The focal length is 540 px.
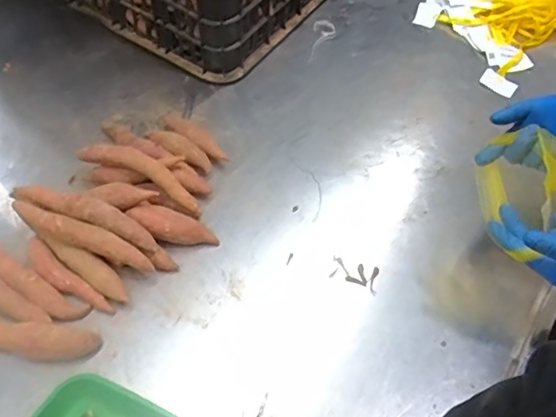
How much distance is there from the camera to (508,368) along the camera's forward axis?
2.059 feet

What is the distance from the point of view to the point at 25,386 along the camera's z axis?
61.9 centimetres

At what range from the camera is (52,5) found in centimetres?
99.1

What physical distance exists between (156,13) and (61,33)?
0.636ft

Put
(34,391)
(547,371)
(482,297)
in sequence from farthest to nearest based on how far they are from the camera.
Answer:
(482,297)
(34,391)
(547,371)

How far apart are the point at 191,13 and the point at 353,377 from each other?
0.578 metres

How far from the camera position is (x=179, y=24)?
868 mm

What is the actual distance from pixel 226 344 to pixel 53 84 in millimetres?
533

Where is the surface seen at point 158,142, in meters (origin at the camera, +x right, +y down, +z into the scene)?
(-0.173, -0.096, 0.797)

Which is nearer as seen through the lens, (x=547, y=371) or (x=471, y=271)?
(x=547, y=371)

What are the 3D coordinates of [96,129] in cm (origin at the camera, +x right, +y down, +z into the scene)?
(-27.2, -11.9, 83.2)

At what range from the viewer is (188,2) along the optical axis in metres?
0.813

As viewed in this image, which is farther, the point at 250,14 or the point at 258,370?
the point at 250,14

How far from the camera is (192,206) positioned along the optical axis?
726 mm

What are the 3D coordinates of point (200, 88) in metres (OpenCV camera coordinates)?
(-0.126, -0.196, 0.892)

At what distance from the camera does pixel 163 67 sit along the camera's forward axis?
0.917 metres

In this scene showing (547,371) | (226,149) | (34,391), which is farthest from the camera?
(226,149)

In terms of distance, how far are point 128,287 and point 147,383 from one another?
12.4 centimetres

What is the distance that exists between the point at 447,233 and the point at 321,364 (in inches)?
10.23

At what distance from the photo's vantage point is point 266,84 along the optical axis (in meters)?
0.897

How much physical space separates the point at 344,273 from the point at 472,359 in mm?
191

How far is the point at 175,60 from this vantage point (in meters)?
0.921
